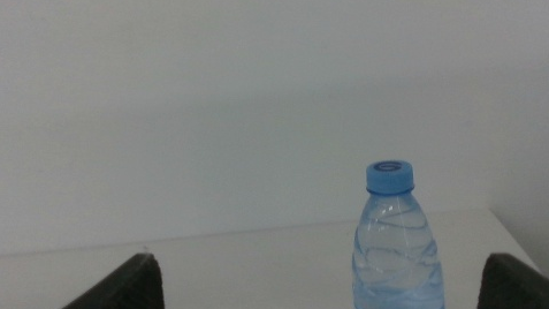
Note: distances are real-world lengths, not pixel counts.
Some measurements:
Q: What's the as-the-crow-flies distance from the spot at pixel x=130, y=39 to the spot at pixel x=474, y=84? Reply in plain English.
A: The 3D distance between the spot at pixel x=130, y=39 and the spot at pixel x=474, y=84 comes to 40.2 cm.
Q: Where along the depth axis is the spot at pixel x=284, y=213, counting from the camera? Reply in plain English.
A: The distance from the camera to the spot at pixel x=284, y=213 is 66.8 cm.
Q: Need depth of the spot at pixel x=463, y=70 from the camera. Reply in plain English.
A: From where the picture was taken, the spot at pixel x=463, y=70 is about 60.0 cm away.
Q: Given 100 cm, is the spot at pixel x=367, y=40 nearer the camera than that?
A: Yes
